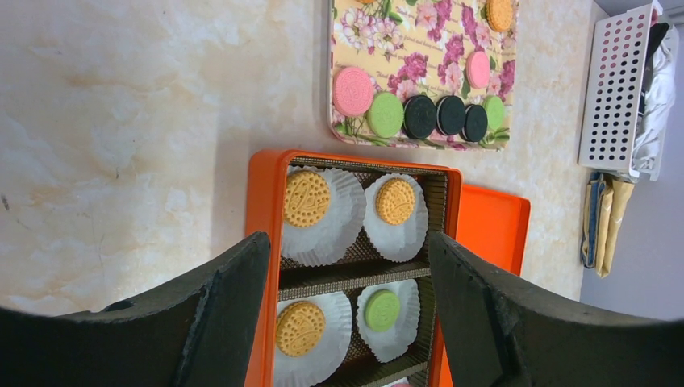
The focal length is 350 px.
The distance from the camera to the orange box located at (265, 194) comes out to 9.9 inches.
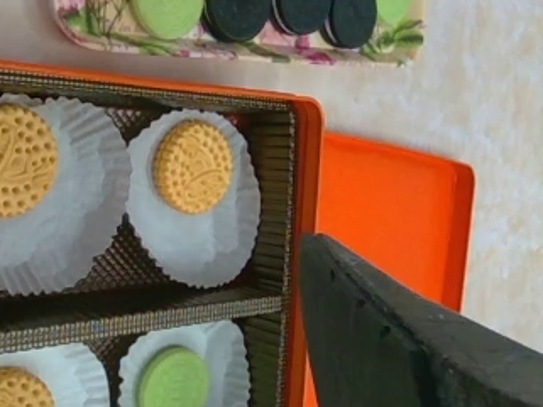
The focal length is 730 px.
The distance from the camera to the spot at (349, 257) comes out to 5.1 inches.
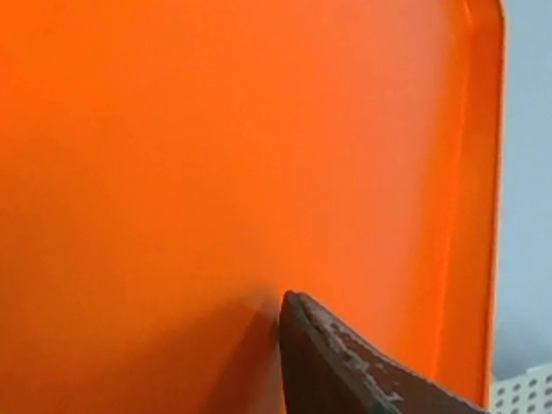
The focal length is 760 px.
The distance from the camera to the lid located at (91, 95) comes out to 4.8 inches.
